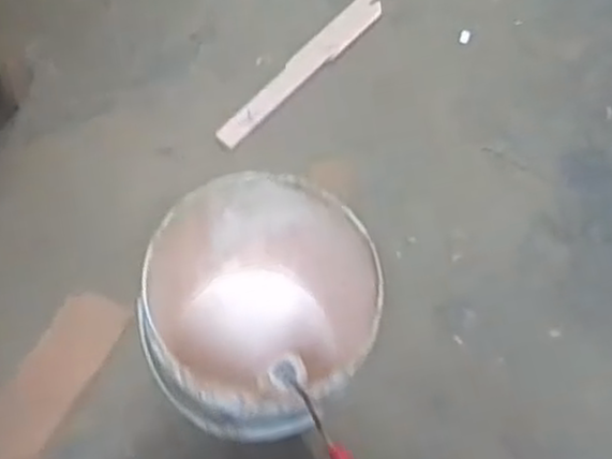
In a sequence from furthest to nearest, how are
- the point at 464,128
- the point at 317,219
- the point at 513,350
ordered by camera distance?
the point at 464,128 > the point at 513,350 > the point at 317,219

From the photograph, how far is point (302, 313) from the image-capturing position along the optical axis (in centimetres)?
136.6

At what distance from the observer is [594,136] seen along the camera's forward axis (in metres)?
1.60

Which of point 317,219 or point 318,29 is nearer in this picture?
point 317,219

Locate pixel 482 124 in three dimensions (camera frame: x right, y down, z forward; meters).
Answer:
(0.338, -0.200, 1.618)

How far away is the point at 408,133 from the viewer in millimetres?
1581

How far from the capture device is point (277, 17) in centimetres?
162.6

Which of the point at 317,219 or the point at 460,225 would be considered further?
the point at 460,225

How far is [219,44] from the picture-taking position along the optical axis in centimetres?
159.0

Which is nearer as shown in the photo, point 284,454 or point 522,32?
point 284,454

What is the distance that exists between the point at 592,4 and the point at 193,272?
978mm

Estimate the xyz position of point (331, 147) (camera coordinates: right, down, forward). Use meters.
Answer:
(0.047, -0.150, 1.543)

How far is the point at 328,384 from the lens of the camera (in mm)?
1044

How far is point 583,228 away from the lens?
154.2cm

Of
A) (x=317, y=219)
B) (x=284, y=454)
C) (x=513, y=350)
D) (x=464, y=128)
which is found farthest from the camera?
(x=464, y=128)

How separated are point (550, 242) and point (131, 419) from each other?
80.3 centimetres

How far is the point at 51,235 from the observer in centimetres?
146.2

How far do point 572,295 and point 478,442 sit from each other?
0.33 m

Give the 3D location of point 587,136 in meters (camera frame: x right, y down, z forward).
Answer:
(0.532, -0.175, 1.605)

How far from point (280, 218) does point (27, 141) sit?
0.58m

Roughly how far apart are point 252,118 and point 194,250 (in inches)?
15.92

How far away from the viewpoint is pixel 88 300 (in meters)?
1.28

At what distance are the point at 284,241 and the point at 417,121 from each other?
0.46 m
